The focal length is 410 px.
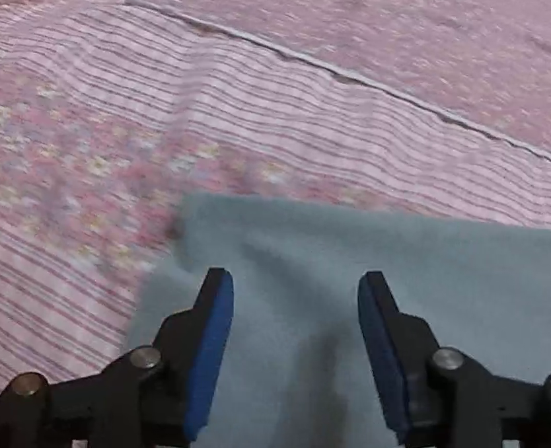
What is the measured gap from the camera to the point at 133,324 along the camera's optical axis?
14.4 cm

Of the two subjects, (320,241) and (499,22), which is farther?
(499,22)

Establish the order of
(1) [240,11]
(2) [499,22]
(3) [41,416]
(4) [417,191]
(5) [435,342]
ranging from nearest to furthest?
(3) [41,416] → (5) [435,342] → (4) [417,191] → (1) [240,11] → (2) [499,22]

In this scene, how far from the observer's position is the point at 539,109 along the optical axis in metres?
0.261

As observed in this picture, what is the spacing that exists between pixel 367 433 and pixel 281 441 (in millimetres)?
29

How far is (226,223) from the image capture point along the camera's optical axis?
16.5 cm

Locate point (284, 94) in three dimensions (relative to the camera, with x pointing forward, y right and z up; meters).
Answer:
(0.207, 0.004, 0.068)

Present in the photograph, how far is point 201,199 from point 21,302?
0.089 meters

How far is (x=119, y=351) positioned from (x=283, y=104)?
0.141m

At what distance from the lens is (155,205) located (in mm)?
169

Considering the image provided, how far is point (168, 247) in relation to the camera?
0.159m

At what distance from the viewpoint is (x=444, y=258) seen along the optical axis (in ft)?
0.539

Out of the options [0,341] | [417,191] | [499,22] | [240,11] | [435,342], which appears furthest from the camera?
[499,22]

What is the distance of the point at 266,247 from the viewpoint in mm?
161

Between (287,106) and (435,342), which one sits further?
(287,106)

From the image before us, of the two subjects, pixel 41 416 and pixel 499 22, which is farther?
pixel 499 22

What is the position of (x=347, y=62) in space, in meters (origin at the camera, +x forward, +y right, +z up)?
(0.239, 0.045, 0.101)

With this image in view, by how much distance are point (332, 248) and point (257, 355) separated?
0.174 feet

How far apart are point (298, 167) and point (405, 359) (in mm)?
117

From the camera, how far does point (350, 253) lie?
0.162m

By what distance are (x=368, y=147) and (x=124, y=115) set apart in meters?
0.125

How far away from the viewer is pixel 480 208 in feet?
0.611

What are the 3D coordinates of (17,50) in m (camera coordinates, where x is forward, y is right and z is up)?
(0.188, -0.154, 0.096)
